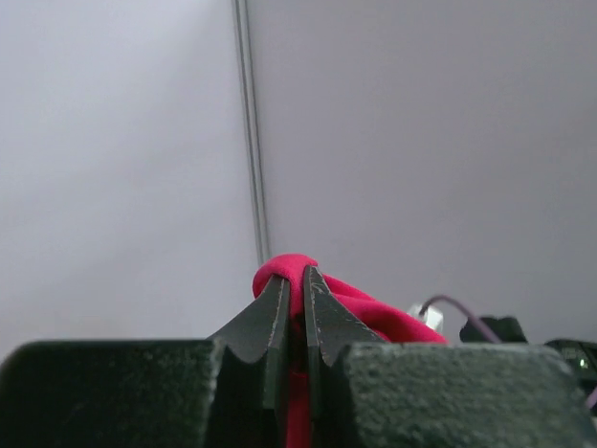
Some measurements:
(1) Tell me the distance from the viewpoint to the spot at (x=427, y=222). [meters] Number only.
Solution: 0.822
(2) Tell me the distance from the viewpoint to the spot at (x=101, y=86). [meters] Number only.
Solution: 0.610
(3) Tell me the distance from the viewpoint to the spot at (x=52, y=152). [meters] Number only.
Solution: 0.570
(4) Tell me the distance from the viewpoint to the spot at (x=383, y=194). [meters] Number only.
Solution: 0.854
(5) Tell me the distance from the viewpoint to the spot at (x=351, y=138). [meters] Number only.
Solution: 0.843
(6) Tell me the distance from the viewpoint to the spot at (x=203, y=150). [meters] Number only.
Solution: 0.841
